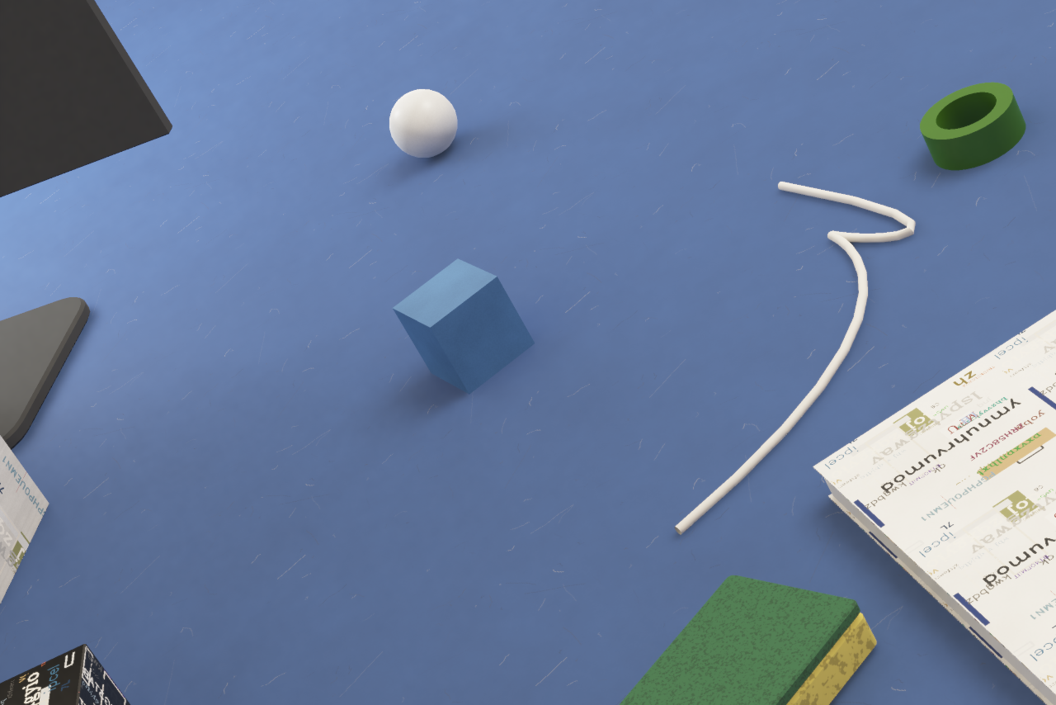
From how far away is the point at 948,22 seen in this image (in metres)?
1.339

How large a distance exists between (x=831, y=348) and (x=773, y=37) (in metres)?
0.355

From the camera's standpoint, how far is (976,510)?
3.108ft

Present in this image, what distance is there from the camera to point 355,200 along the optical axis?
1516 mm

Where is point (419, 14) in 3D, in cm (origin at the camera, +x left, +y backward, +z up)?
(7.8, -173.2, 24.3)

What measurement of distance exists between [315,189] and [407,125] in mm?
101

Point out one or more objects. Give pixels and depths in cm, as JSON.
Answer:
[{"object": "ball", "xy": [423, 123], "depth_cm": 148.7}]

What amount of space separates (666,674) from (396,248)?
0.539m

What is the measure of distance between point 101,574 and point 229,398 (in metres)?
0.146

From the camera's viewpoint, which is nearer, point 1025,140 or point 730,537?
point 730,537

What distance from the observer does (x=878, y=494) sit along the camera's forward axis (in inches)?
38.80

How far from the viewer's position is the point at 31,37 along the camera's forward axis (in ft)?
4.477

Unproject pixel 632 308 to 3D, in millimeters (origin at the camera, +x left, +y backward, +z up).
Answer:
(-54, -1242, 23)

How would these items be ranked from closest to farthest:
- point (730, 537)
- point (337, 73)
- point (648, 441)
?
1. point (730, 537)
2. point (648, 441)
3. point (337, 73)

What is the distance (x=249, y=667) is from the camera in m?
1.133

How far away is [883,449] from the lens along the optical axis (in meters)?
1.009

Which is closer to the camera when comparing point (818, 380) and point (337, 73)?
point (818, 380)

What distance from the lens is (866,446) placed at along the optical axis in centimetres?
101.6
